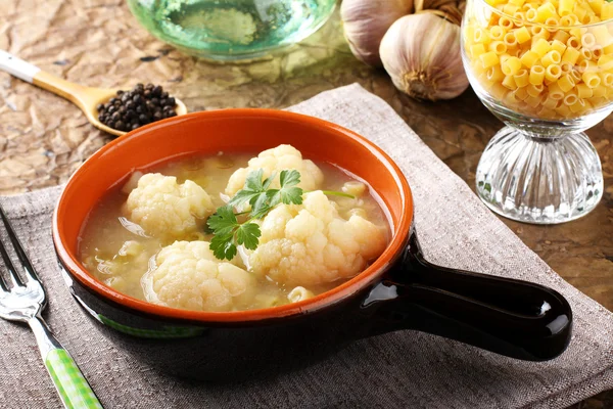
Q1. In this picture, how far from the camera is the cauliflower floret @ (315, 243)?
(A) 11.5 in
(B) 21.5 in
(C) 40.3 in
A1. B

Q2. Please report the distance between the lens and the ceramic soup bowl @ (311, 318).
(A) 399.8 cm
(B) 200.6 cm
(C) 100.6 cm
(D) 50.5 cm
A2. D

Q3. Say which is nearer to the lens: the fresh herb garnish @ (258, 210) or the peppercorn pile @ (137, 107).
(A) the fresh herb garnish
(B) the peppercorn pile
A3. A

